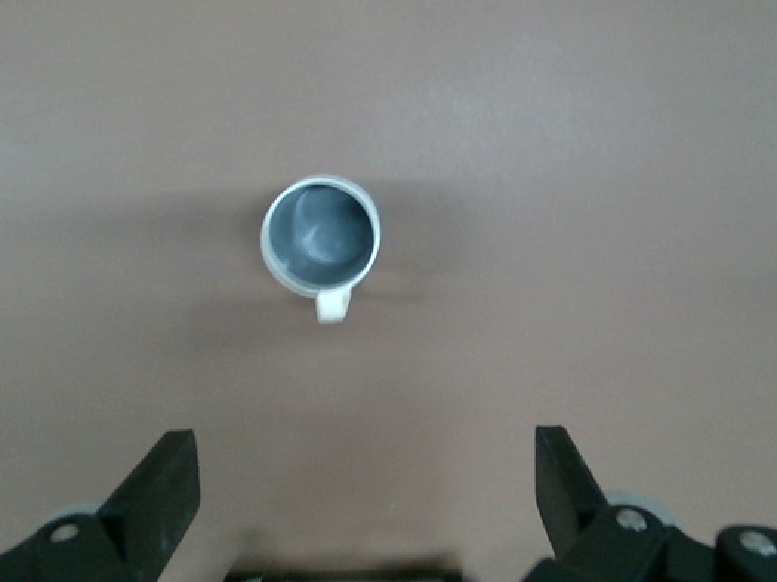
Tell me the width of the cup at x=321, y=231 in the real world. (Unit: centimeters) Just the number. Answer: 9
